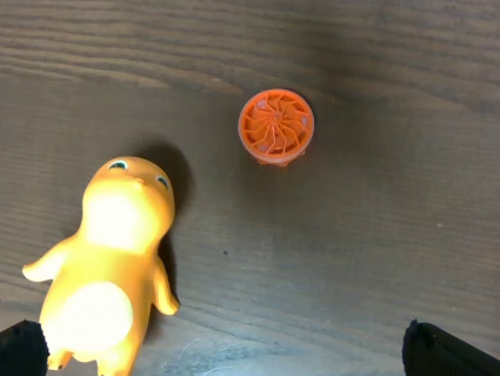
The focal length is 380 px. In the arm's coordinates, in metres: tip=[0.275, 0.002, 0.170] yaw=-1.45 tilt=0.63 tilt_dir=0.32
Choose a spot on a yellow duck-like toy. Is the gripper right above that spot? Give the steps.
Yellow duck-like toy: at (104, 268)
Spot straight below the gripper: (254, 297)
Gap right in the picture ≈ -0.087 m
Gap up in the picture ≈ 0.019 m
Picture right, in the arm's axes = (cos(yaw), sin(yaw)) = (cos(-1.45), sin(-1.45)) = (0.121, -0.993)
Picture up, in the arm's axes = (-sin(yaw), cos(yaw)) = (0.993, 0.121)
Move = gap right · picture right + gap up · picture up = -0.087 · (0.121, -0.993) + 0.019 · (0.993, 0.121) = (0.008, 0.089) m
New position = tip + move = (0.275, 0.002) + (0.008, 0.089) = (0.283, 0.091) m
Length of the move = √(0.008² + 0.089²) = 0.089 m
Lined up (within 0.02 m)? 0.089 ≥ 0.02, so no
